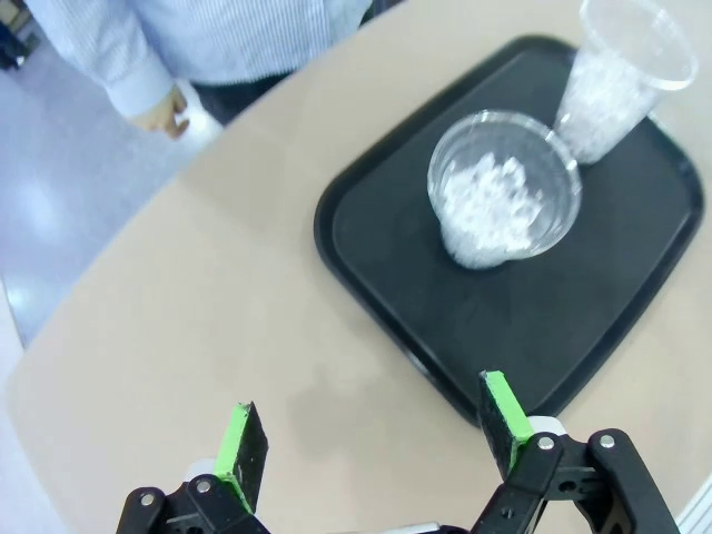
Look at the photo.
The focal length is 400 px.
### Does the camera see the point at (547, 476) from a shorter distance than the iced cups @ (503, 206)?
Yes

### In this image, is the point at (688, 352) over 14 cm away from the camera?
Yes

